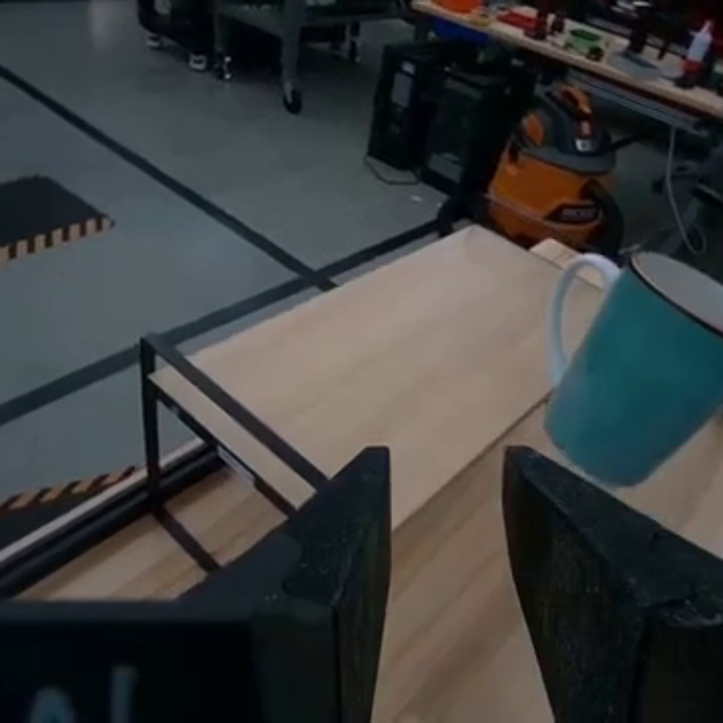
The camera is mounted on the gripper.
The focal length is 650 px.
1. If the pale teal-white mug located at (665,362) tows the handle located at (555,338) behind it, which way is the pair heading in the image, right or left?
right
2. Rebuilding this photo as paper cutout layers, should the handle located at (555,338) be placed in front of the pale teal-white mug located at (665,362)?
no
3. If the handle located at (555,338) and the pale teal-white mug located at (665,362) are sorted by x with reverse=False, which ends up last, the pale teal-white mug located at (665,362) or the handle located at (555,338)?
the pale teal-white mug
